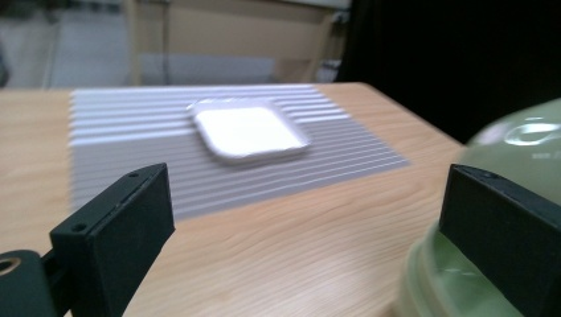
Question: 4000 millimetres — is pixel (324, 16) closer than that to the camera? Return a boolean.
Answer: True

Question: Is pixel (263, 211) set back farther from the camera than pixel (84, 69)? Return a boolean.
Answer: False

Question: Estimate depth: pixel (278, 36). (in mm)
Answer: Its depth is about 1720 millimetres.

Question: How much more distant from the viewpoint is pixel (155, 122) than pixel (8, 215) in mm?
Answer: 161 millimetres farther.

Question: If you measured straight from pixel (420, 139) to pixel (263, 211) with a ruler, what would you get in mm?
Answer: Around 373 millimetres.

